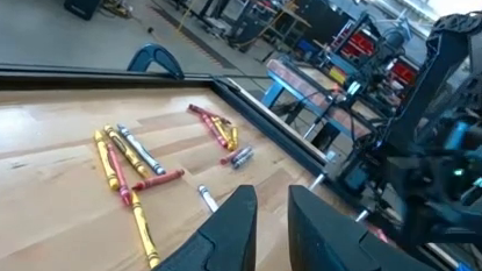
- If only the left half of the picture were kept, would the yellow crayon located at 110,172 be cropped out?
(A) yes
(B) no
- (B) no
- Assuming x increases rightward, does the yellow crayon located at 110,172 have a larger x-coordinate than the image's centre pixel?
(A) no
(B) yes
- (A) no
